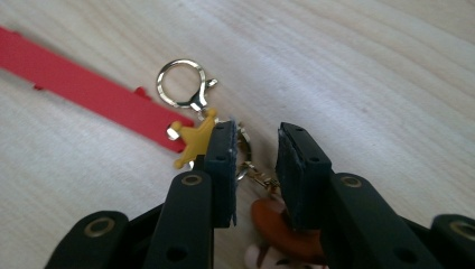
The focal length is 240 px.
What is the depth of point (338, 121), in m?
0.12
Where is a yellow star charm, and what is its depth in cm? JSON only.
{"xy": [195, 137], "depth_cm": 10.9}
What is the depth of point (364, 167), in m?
0.12
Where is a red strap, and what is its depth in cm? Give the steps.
Location: (56, 75)
Edge pixels: (83, 105), (97, 75)
Apparent span = √((97 - 83)² + (105 - 75)²) = 33 px
Real span ≈ 1.5 cm
Distance = focal length · real span / apparent span = 240 · 1.5 / 33 = 10.9 cm
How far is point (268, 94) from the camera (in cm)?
11.8
